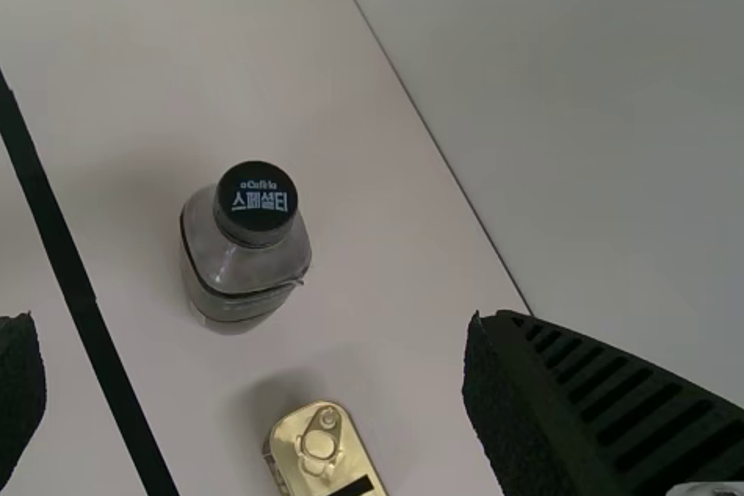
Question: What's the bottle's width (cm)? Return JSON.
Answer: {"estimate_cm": 6.8}

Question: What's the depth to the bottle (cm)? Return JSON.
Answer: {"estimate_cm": 30.7}

